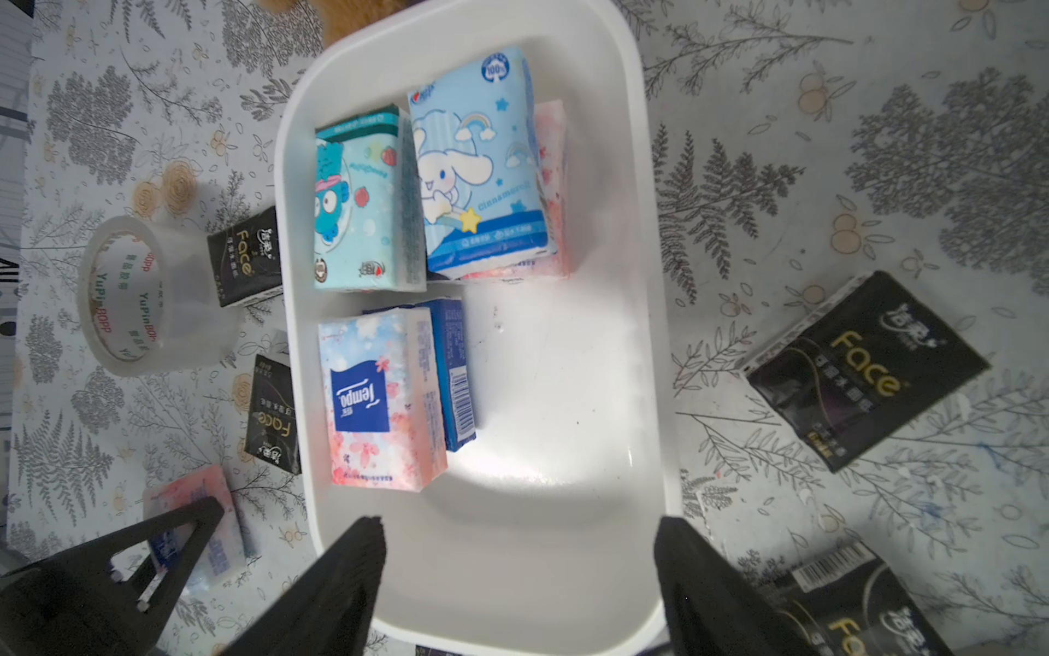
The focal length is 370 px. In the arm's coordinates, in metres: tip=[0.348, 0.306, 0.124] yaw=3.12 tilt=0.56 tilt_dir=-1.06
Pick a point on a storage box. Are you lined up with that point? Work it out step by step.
Storage box: pixel (566, 368)
Going straight down, the gripper lands at: (581, 434)
Offset right in the picture ~ -0.008 m
Offset up in the picture ~ 0.033 m
Picture right, in the arm's axes = (cos(yaw), sin(yaw)) = (cos(3.12), sin(3.12)) = (-1.000, 0.022)
Picture up, in the arm's axes = (-sin(yaw), cos(yaw)) = (-0.022, -1.000)
Move = offset right * picture right + offset up * picture up = -0.008 * (-1.000, 0.022) + 0.033 * (-0.022, -1.000) = (0.007, -0.033) m
Target = tip + move = (0.348, 0.306) + (0.007, -0.033) = (0.355, 0.273) m
Length of the move = sqrt(0.007**2 + (-0.033)**2) = 0.034 m
Lined up (within 0.02 m)? 0.034 >= 0.02, so no
